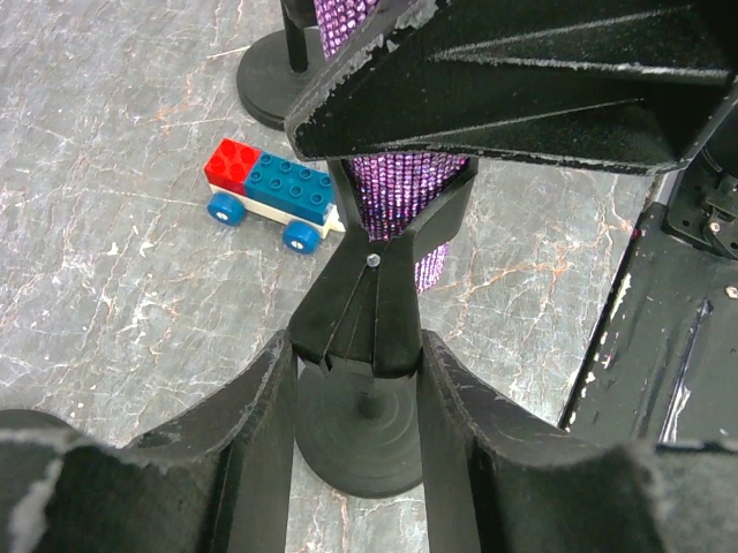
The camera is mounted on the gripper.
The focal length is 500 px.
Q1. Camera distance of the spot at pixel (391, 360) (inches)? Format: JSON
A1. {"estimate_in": 4.9}

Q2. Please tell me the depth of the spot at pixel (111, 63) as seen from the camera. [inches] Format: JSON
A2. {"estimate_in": 18.0}

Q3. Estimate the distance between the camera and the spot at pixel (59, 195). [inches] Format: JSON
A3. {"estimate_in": 15.7}

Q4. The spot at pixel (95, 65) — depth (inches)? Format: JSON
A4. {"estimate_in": 18.0}

